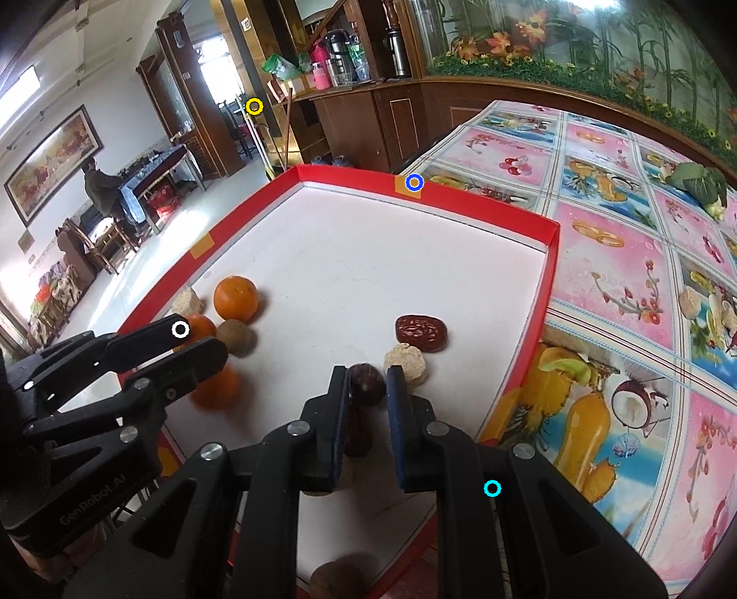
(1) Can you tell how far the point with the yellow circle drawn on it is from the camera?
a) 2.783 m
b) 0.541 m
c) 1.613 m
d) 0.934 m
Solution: c)
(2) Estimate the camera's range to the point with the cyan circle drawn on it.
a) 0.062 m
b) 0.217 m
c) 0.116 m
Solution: a)
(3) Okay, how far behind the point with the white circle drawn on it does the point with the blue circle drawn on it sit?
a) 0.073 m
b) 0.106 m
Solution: a)
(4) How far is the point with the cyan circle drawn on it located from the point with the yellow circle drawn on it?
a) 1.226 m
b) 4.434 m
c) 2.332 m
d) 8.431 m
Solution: c)
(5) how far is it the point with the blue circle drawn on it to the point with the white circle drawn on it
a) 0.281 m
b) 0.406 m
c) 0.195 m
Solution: c)
